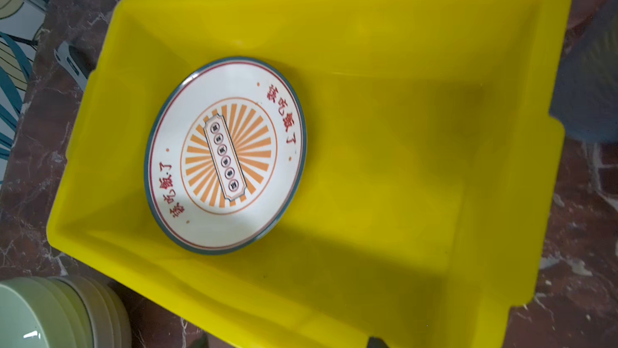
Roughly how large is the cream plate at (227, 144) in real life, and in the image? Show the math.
Actual span ≈ 19.5 cm
Opposite edges: (201, 252), (249, 58)
Span in the image = sqrt((249 - 201)^2 + (252 - 58)^2) = 200 px
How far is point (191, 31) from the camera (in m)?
0.292
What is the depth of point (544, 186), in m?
0.137
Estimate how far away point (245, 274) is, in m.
0.286
